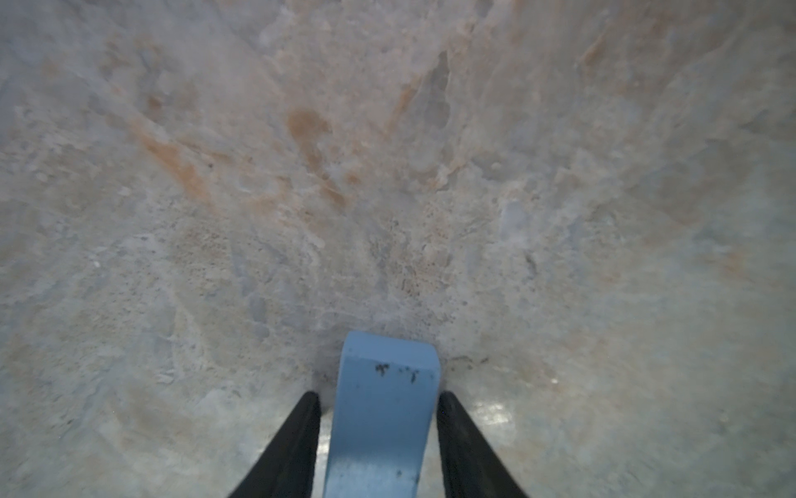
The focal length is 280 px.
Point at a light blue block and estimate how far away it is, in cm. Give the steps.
Location: (388, 382)
Opposite edges: (333, 413), (429, 426)
Apparent span = √((429 − 333)² + (426 − 413)²) = 97 px
True span ≈ 2.8 cm
Depth = focal length × true span ÷ apparent span = 280 × 2.8 ÷ 97 = 8.1 cm
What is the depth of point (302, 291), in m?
0.092
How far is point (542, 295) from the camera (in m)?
0.092
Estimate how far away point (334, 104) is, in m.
0.083
